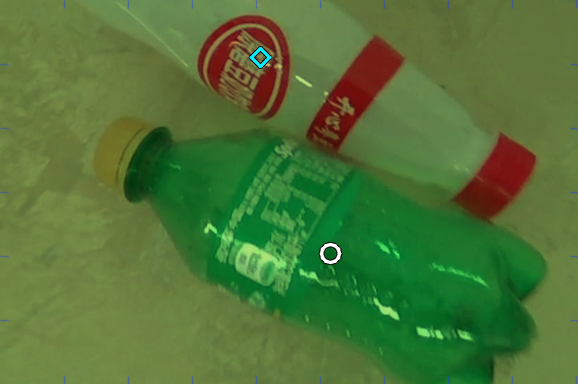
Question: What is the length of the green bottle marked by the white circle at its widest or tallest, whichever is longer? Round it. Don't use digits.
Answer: Sixteen centimetres.

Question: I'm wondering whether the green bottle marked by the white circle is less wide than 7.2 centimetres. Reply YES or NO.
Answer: YES.

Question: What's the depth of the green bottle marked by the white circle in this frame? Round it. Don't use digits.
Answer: Seventeen centimetres.

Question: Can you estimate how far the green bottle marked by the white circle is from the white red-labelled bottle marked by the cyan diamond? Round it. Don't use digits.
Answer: Eight centimetres.

